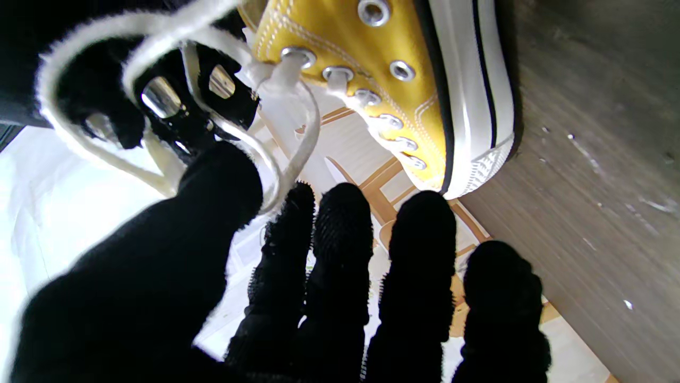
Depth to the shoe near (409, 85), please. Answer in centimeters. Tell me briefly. The shoe near (409, 85) appears at a camera distance of 9.7 centimetres.
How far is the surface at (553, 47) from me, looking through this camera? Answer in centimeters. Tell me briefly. The distance from the camera to the surface at (553, 47) is 8.4 centimetres.
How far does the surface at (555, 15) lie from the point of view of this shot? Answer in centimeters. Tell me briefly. The z-distance from the camera to the surface at (555, 15) is 7.6 centimetres.
